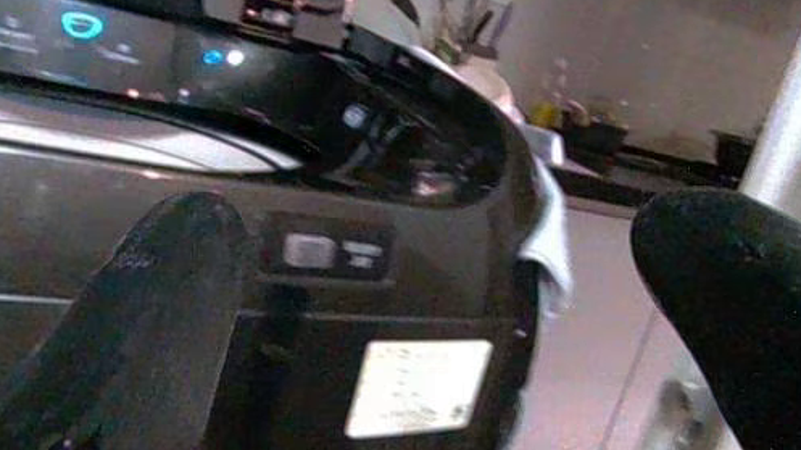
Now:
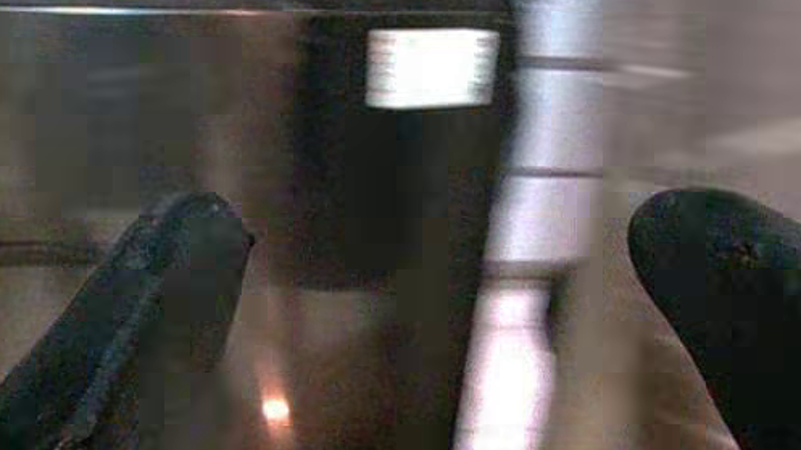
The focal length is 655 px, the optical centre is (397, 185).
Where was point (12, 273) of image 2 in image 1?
out of view
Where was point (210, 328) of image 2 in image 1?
on the gripper
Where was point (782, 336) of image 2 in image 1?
on the gripper
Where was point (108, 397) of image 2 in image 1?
on the gripper
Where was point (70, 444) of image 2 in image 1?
on the gripper
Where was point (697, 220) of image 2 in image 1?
on the gripper
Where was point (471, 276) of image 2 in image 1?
out of view
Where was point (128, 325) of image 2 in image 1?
on the gripper
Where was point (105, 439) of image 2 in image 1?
on the gripper
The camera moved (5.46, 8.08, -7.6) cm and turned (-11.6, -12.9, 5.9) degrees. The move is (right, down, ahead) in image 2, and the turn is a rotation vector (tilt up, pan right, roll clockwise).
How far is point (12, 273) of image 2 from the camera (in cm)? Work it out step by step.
In image 1: out of view, so can't triangulate
Depth by eye ~ 34.6 cm
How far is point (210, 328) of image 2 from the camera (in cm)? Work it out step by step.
In image 1: it moves with the camera, so can't triangulate
Depth by eye ~ 8.5 cm
